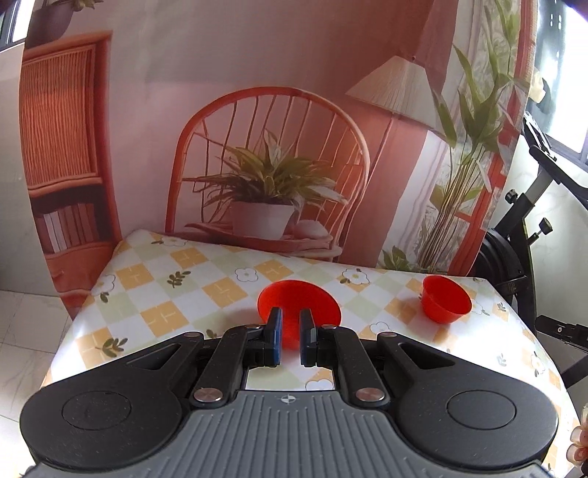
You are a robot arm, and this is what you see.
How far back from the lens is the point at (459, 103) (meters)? approximately 0.49 m
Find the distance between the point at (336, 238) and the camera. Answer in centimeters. approximately 68 cm
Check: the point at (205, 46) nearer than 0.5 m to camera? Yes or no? yes
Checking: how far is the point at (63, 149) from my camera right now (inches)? approximately 14 in
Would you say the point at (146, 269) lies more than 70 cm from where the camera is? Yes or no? no
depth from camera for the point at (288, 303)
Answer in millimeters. approximately 411 mm
